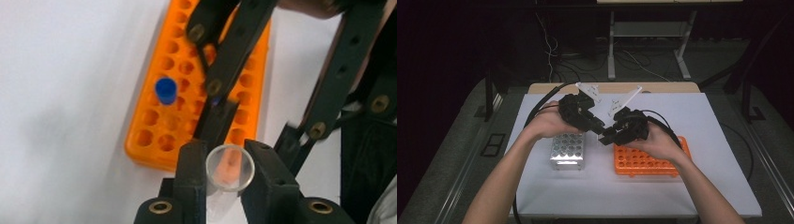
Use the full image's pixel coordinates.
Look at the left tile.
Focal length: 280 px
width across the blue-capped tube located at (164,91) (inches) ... 0.6
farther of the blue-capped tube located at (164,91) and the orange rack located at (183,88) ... orange rack
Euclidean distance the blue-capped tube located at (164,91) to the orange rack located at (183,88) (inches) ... 4.1
